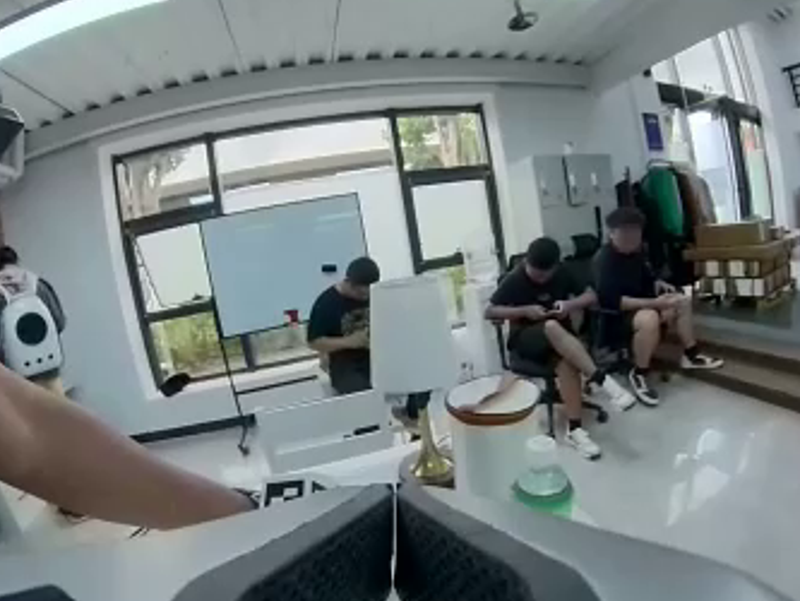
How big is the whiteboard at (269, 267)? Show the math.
True size ≈ 116.4 cm
Edges: (209, 278), (363, 251)
Size in pixels = √((363 - 209)² + (278 - 251)²) = 156 px
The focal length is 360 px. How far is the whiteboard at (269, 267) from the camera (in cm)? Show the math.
Distance from the camera = focal length · true size / size in pixels = 360 · 116.4 / 156 = 268.6 cm
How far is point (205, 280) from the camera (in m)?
3.12
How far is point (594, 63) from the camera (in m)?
3.11
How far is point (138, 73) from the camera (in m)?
2.10
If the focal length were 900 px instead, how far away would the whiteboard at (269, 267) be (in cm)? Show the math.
Distance from the camera = focal length · true size / size in pixels = 900 · 116.4 / 156 = 671.5 cm
